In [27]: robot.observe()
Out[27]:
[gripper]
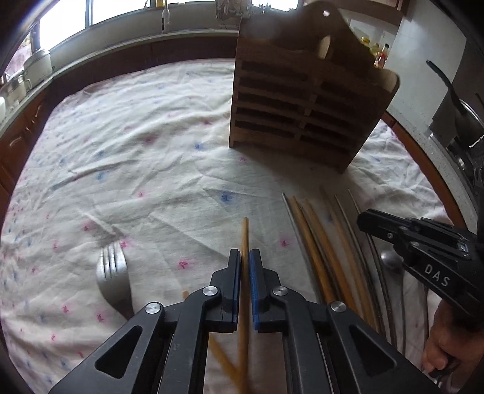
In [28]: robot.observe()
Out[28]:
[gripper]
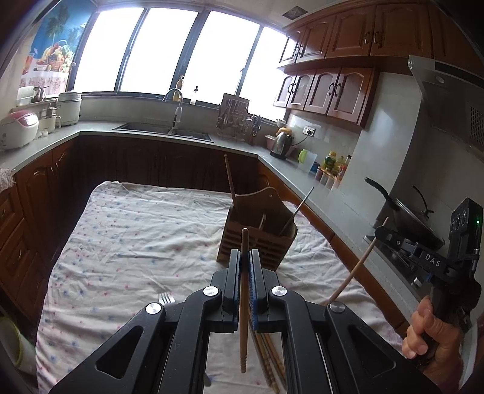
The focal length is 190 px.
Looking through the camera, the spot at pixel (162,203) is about 23.1 inches away.
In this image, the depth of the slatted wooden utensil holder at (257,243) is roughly 16.5 inches.
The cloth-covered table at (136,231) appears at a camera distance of 17.5 inches.
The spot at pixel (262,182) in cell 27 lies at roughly 7.5 inches from the camera.
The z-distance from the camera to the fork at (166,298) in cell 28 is 12.2 inches.
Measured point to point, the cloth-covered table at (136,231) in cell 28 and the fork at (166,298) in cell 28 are 8.9 inches apart.
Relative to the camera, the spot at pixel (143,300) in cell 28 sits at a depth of 11.6 inches.
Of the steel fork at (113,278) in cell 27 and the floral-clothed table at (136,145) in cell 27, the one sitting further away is the floral-clothed table.
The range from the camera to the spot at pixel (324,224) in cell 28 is 32.1 inches.
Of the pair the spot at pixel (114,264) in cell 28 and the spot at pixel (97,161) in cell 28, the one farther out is the spot at pixel (97,161) in cell 28.
